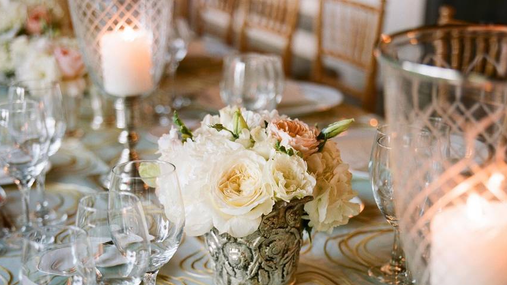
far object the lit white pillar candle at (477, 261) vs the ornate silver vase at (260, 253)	The ornate silver vase.
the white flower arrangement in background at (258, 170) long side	7.4 inches.
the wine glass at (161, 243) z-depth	38.2 inches.
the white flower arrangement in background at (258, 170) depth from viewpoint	38.8 inches.
